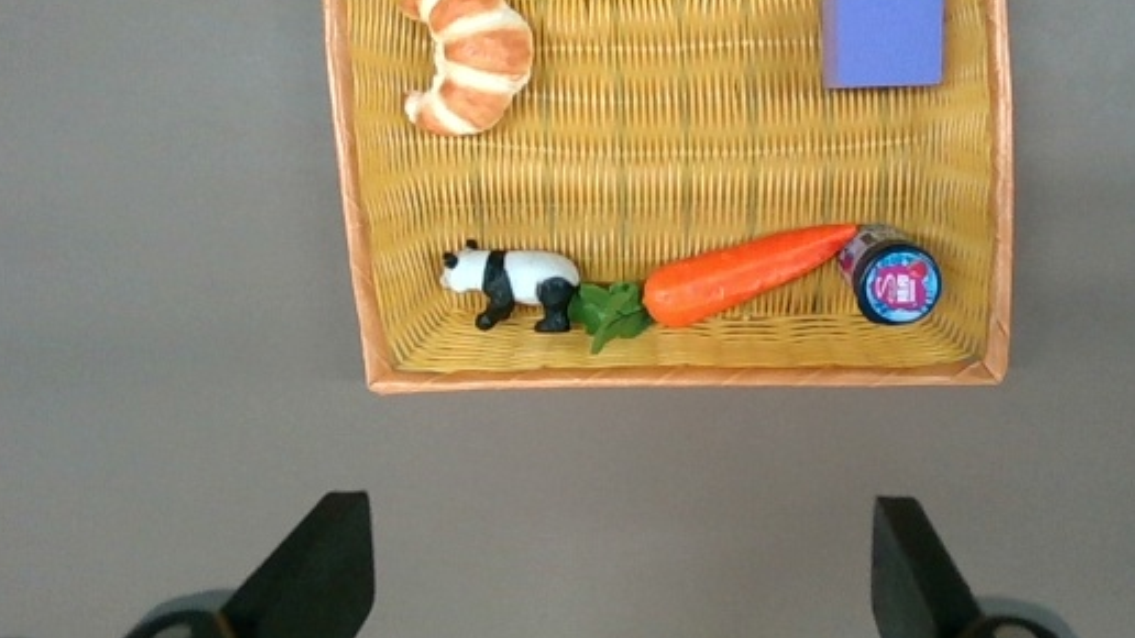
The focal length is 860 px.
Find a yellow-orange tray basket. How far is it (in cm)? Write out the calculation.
Location: (669, 137)
Edges: (340, 158), (1010, 141)
Span in pixels = √((1010 − 340)² + (158 − 141)²) = 670 px
Physical span ≈ 39.5 cm
Distance = focal length × physical span / span in pixels = 860 × 39.5 / 670 = 50.7 cm
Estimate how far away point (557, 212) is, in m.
0.57
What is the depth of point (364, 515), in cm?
14.9
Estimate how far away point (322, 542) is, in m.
0.13
